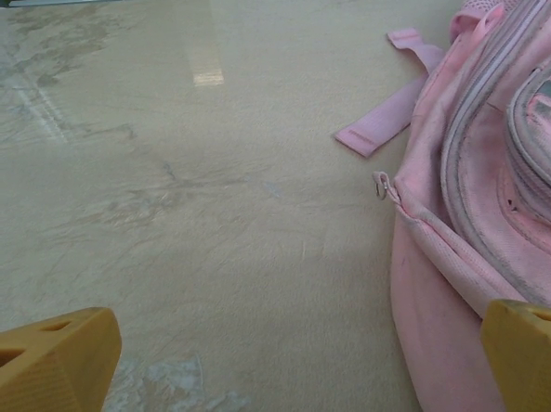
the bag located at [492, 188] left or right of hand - Right.
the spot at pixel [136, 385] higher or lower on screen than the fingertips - Lower.
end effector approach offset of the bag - 0.050 m.
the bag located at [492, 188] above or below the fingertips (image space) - Above.
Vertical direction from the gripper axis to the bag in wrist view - Up.
